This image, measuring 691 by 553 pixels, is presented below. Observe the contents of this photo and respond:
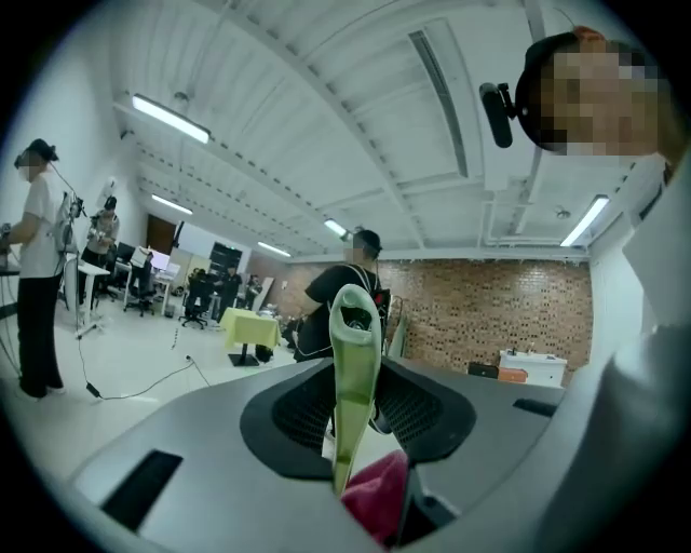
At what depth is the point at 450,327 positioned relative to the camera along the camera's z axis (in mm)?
2709

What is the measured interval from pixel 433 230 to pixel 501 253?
141.3 centimetres

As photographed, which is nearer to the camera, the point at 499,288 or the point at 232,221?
the point at 499,288

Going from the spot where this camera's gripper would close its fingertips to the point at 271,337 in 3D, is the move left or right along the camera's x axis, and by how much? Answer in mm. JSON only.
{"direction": "left", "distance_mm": 1194}

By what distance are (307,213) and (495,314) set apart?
400.8 cm

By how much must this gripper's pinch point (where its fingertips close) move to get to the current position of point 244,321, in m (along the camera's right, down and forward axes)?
(-1.436, 0.543, 1.768)

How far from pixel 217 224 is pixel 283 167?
3.799 meters

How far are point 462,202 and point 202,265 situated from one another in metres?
8.050

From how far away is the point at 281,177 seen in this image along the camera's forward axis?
234.8cm

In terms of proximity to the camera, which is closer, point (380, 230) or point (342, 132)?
point (342, 132)

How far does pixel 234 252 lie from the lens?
5.909 metres

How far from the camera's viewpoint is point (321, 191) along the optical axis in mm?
2612

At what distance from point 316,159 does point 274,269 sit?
5885mm

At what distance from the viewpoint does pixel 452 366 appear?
8.104 ft

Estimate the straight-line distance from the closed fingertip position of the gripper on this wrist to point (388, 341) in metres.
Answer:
3.187

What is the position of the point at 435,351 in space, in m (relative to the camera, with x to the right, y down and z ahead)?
(1.573, 1.432, 2.734)

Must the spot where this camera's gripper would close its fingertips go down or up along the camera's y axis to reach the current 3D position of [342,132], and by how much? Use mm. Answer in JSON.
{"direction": "up", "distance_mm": 1494}

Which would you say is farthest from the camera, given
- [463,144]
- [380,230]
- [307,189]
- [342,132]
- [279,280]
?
[279,280]

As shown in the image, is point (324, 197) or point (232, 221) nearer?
point (324, 197)

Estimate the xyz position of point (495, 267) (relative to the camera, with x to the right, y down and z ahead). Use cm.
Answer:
(268.3, -16.9, 249.2)

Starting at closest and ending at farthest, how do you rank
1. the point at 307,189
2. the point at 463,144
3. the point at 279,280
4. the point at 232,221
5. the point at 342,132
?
the point at 463,144 → the point at 342,132 → the point at 307,189 → the point at 232,221 → the point at 279,280

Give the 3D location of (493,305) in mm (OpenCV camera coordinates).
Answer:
(2528, 518, 2353)

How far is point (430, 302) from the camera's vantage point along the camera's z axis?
10.065 feet

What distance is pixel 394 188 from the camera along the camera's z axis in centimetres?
208.1

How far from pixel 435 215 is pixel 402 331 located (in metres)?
2.186

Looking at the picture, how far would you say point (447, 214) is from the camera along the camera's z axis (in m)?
2.446

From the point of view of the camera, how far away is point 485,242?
2.416m
